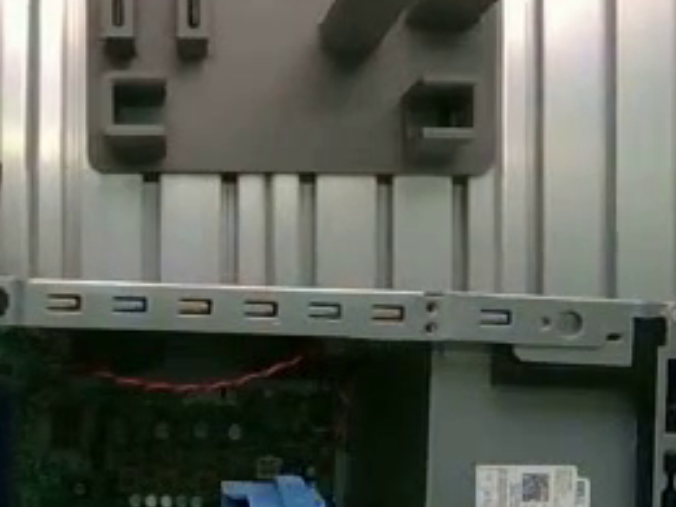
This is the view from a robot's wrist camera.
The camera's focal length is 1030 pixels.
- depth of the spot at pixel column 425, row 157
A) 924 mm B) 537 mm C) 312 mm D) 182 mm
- B)
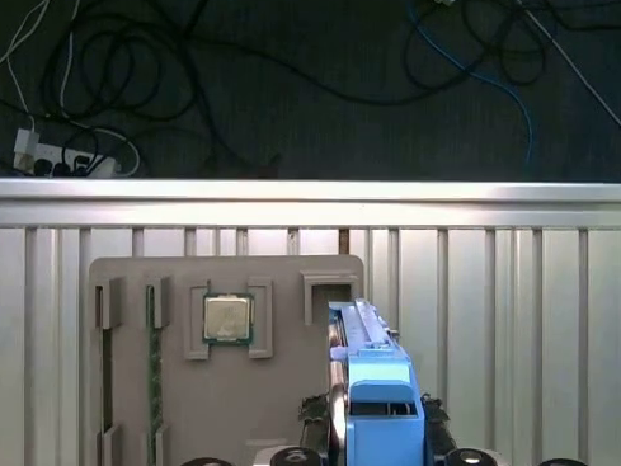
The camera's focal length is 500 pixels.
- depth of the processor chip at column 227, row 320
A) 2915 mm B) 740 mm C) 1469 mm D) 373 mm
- D)
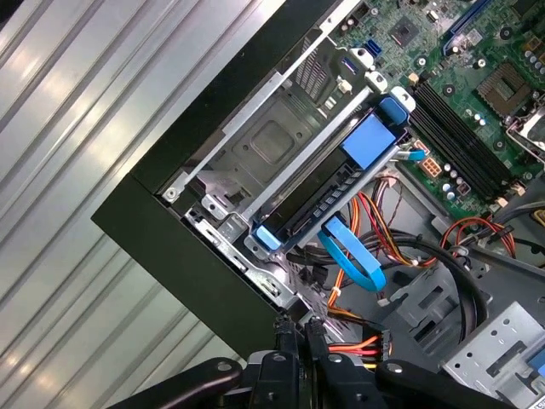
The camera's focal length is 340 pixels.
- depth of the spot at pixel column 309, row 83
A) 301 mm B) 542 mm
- A)
